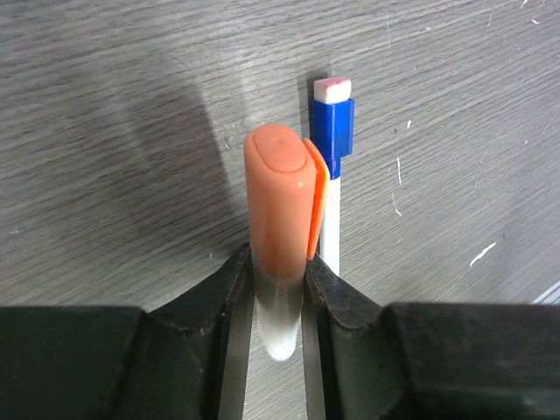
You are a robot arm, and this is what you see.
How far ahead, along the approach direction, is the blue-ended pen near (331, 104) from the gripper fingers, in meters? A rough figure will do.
0.03

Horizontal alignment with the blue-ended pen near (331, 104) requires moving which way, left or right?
right

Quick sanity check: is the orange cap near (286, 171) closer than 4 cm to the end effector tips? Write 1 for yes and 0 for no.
0

